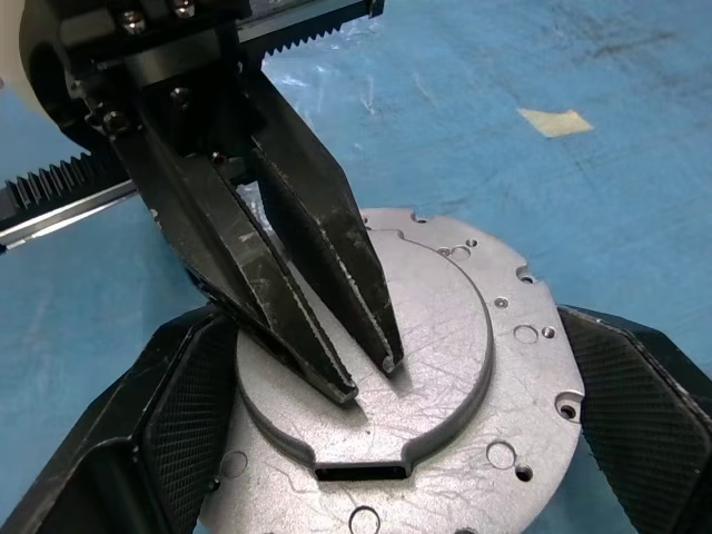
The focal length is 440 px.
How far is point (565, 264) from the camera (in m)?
0.16
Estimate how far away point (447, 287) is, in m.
0.09
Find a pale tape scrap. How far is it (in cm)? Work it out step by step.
Pixel: (554, 121)
Endpoints: (527, 122), (591, 124)
Span in the image = √((591 - 527)² + (124 - 122)²) = 64 px
Actual span ≈ 3.0 cm
Distance = focal length · actual span / span in the image = 440 · 3.0 / 64 = 20.6 cm
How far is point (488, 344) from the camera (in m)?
0.08
